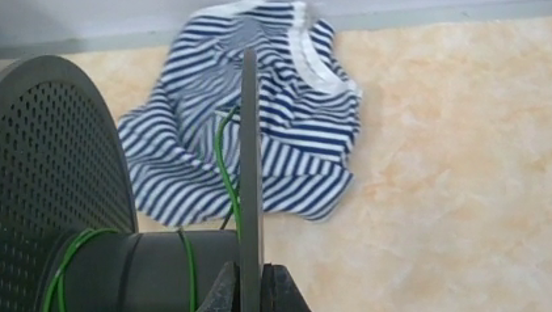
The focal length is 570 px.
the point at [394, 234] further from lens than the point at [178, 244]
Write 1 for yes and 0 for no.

1

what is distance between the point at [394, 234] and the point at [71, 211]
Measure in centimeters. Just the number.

35.9

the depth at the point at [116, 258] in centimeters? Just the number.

16.9

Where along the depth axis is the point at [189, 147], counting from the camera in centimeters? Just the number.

52.0

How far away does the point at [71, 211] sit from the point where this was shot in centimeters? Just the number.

17.8

